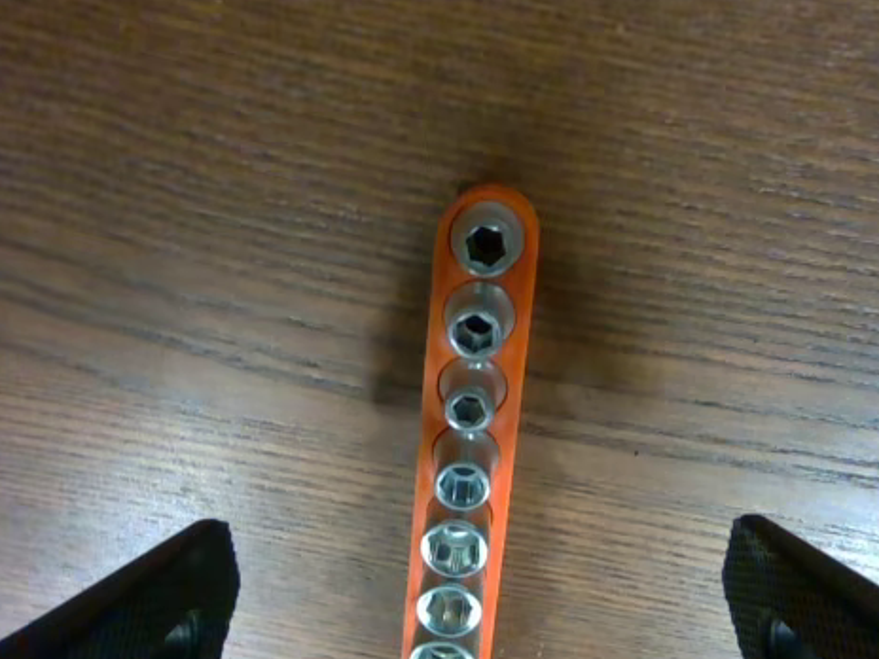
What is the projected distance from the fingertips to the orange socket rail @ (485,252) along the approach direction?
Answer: About 0.017 meters, forward only.
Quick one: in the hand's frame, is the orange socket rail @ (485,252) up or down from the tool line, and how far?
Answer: It's 0.042 meters up.
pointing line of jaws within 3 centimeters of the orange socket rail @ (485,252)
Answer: Nope
